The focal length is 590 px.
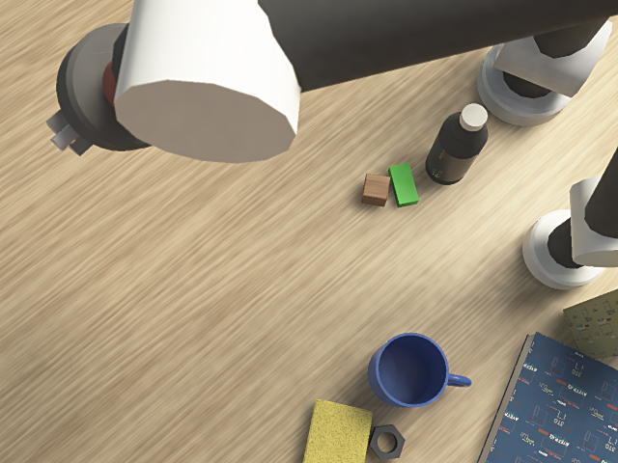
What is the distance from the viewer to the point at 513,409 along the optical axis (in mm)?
717

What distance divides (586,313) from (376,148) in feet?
1.16

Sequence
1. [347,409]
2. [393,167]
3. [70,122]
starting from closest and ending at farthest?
[70,122], [347,409], [393,167]

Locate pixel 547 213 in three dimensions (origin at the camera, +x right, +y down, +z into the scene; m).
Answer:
(0.321, -0.024, 0.792)

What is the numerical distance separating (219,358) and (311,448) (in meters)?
0.16

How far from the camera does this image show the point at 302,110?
87.0cm

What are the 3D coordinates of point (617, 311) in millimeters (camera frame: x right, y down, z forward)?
(345, 89, 658)

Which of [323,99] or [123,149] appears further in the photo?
[323,99]

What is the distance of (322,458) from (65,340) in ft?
1.21

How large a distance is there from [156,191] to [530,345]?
54.3 centimetres

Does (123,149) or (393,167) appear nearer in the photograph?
(123,149)

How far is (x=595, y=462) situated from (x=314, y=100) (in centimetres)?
60.1

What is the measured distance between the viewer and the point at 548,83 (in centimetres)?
77.0

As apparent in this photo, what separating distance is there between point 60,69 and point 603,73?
0.80 m

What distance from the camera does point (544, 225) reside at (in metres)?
0.78

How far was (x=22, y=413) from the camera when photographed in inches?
29.45

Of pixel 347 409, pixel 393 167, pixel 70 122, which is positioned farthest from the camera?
pixel 393 167

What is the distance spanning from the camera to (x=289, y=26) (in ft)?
0.79

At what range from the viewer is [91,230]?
2.682 feet

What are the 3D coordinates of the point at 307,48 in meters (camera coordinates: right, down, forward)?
(-0.001, -0.077, 0.247)

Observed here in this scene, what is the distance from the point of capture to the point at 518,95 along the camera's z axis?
32.99 inches

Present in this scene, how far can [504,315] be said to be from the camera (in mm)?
784
